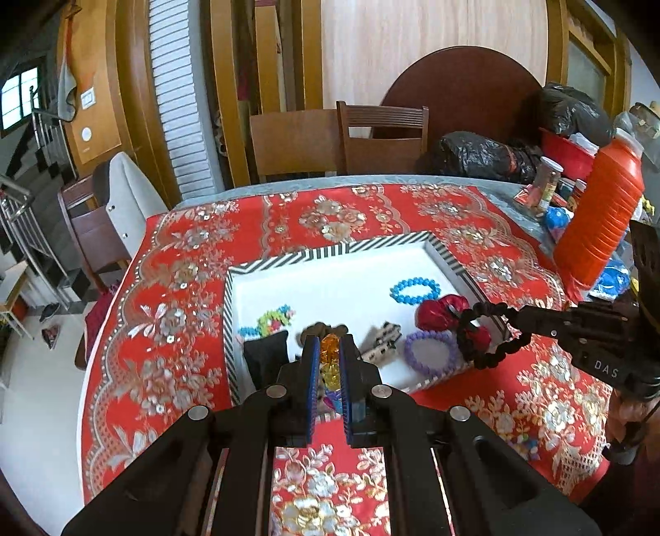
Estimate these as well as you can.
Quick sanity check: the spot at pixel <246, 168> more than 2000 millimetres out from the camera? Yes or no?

no

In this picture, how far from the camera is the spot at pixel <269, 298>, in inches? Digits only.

13.6

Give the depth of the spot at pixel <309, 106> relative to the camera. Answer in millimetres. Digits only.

853

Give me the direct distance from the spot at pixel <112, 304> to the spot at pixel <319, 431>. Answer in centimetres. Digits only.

41.7

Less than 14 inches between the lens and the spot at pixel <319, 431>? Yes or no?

yes

